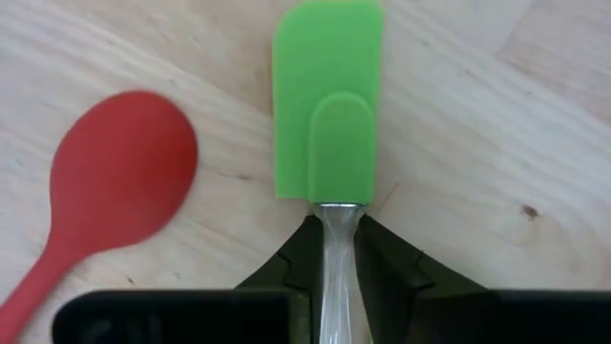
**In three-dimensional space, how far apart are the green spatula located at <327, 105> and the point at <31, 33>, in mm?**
Roughly 68 millimetres.

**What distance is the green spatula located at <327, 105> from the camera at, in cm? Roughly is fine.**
Roughly 8 centimetres.

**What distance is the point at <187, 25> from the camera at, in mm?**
Roughly 69 millimetres.

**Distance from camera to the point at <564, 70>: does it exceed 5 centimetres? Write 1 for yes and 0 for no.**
1

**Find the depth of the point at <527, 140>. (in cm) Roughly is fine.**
Roughly 8 centimetres.

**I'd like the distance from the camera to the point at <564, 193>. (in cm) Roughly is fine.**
Roughly 8 centimetres.

